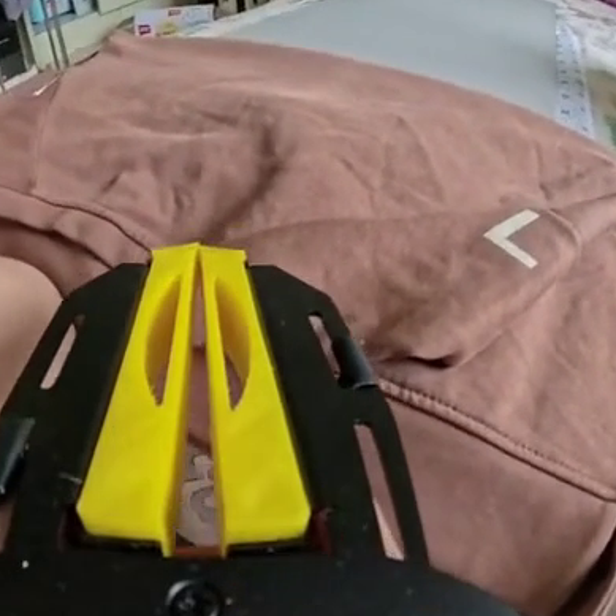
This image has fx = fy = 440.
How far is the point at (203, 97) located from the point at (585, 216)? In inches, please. 12.9 in
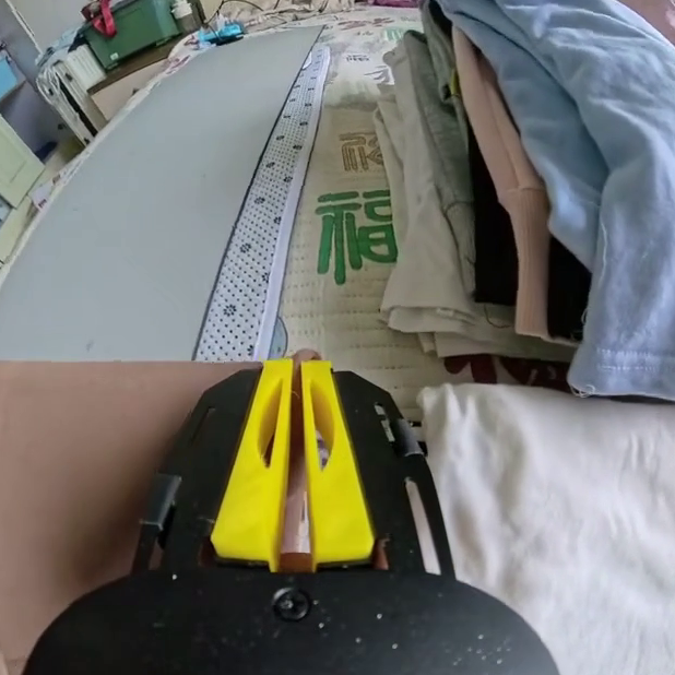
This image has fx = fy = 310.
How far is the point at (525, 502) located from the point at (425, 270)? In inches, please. 6.1 in
